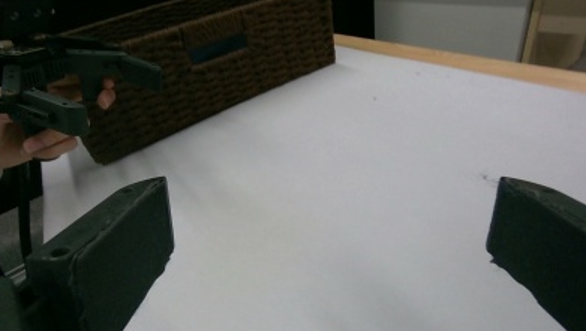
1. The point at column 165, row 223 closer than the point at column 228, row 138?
Yes
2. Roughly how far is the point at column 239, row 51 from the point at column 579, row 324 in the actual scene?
42.8 cm
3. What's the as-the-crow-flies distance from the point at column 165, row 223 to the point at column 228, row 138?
31.0 cm
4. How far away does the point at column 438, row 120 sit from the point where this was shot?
33.5 cm
